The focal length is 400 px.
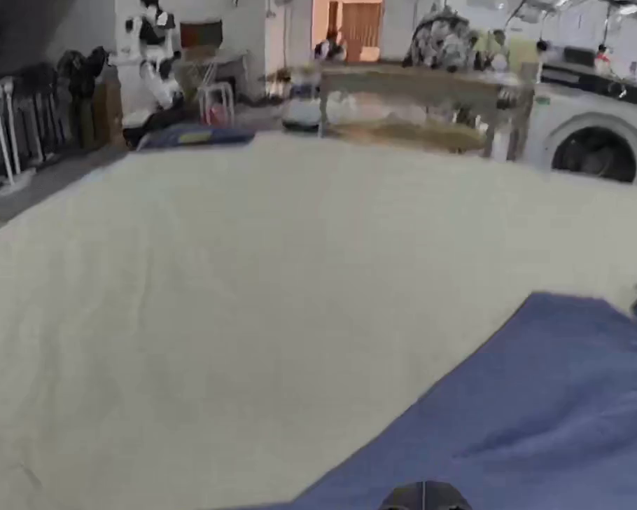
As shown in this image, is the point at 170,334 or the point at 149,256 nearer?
the point at 170,334

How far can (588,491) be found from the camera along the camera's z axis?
190 mm

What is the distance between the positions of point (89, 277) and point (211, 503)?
0.341 meters

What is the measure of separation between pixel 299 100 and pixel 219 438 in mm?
3874

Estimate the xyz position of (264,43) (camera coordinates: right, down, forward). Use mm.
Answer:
(-929, -3139, 5511)

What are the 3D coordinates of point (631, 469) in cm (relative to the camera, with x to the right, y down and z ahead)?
(22.0, 15.3, 19.5)

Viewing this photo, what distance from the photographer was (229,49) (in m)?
5.642

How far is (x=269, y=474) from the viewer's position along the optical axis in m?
0.237

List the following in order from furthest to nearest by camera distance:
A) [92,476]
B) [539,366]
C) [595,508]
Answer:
[539,366]
[92,476]
[595,508]

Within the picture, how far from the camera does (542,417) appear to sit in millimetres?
251

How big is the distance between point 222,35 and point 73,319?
5.830 meters

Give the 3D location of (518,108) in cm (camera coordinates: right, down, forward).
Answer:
(76.1, -61.7, 140.0)

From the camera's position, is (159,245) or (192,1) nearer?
(159,245)

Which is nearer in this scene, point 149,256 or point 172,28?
point 149,256

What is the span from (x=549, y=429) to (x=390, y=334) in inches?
6.47

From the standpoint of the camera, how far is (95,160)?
3.579 m

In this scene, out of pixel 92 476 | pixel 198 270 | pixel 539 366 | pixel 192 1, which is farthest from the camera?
pixel 192 1

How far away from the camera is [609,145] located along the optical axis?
1.194 metres

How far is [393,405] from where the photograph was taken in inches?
11.13

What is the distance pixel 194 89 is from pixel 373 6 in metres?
3.242

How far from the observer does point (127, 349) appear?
1.127 feet

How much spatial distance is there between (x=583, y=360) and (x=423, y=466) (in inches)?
7.46

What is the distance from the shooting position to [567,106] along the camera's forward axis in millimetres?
1181
